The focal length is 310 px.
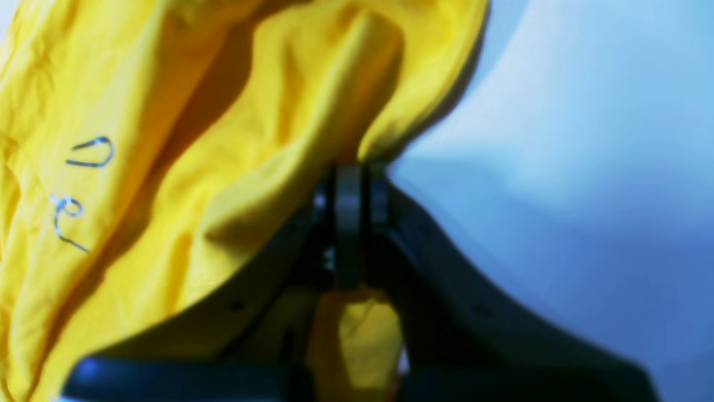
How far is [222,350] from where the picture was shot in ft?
0.157

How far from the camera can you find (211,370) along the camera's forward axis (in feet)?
0.126

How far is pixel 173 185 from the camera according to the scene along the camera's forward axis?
0.144m

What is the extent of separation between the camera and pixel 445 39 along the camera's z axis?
111 millimetres

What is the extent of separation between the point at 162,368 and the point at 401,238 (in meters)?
0.058

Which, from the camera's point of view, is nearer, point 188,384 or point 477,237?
point 188,384

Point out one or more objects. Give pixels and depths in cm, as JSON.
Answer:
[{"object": "table", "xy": [558, 139], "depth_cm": 10.2}, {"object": "shirt", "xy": [223, 139], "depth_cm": 13.5}]

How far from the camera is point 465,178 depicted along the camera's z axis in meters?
0.112

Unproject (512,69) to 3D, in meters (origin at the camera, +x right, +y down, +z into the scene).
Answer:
(0.054, -0.046, 0.107)

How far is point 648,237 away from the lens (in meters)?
0.094

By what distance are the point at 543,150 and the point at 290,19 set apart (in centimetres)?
11.1

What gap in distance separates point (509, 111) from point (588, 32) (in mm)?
33

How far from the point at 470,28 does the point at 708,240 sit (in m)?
0.098

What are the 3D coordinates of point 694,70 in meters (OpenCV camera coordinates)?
(0.101, -0.039, 0.089)

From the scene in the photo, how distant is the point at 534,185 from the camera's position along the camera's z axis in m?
0.105

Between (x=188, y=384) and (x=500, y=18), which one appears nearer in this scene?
(x=188, y=384)

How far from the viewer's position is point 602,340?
0.098m
